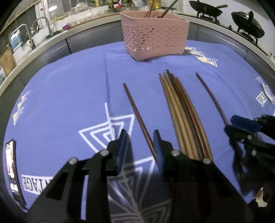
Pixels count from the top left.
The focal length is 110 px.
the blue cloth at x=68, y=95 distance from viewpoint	175 millimetres
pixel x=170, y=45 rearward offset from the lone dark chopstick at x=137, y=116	78 millimetres
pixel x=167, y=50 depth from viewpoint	234 millimetres
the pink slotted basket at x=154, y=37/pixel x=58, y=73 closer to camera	The pink slotted basket at x=154, y=37
